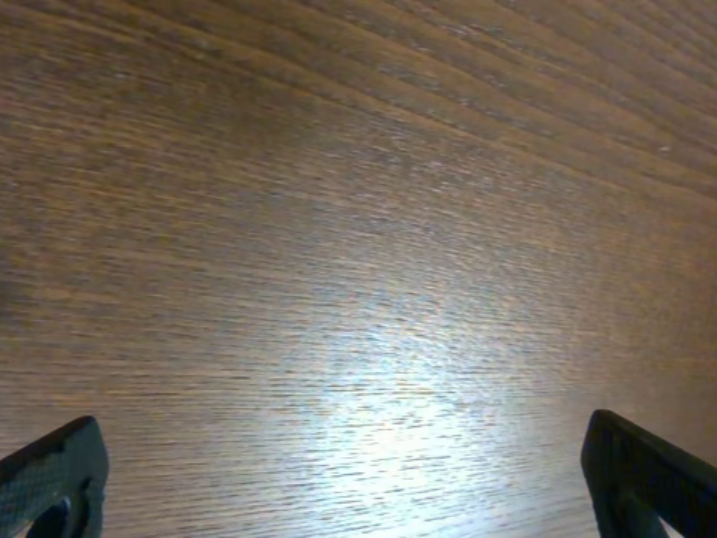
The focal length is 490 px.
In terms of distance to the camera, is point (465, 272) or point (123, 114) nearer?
point (123, 114)

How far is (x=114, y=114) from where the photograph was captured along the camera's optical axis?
0.323 ft

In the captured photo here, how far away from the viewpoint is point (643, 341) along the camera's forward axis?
7.76 inches

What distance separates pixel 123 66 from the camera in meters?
0.10

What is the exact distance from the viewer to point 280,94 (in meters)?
0.11

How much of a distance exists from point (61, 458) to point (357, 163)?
0.09 metres

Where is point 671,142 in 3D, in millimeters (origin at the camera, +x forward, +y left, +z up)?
(164, -106, 43)

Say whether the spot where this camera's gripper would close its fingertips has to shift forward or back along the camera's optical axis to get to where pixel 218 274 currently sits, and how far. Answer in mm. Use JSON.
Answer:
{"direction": "forward", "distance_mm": 24}

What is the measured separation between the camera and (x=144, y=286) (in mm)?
113

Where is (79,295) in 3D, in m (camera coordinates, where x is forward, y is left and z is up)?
(0.108, 0.063, -0.006)

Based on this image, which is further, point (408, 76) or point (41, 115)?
point (408, 76)

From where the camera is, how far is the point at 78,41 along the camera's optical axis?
9.2 centimetres

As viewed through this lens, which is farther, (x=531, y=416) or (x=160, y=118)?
(x=531, y=416)

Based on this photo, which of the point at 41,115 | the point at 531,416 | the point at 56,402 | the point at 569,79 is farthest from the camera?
the point at 531,416

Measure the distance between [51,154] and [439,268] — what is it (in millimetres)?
101

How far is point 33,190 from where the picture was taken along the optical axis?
98mm

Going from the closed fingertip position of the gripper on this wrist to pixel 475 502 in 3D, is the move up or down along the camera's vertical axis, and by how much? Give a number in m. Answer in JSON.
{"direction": "down", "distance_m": 0.058}

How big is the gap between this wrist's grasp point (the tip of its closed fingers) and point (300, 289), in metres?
0.05

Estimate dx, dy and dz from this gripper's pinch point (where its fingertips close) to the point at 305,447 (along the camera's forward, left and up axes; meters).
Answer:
(0.053, 0.013, -0.021)

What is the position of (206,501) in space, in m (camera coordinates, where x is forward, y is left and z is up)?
(0.141, 0.045, -0.068)

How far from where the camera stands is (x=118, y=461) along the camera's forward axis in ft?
0.41

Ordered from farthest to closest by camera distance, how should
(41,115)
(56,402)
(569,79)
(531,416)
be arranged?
1. (531,416)
2. (569,79)
3. (56,402)
4. (41,115)

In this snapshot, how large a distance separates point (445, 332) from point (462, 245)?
29mm

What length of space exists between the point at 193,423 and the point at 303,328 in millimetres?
39

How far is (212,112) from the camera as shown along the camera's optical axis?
10.6cm

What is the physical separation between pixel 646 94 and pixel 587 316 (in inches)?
3.01

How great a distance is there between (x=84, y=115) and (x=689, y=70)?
17.6cm
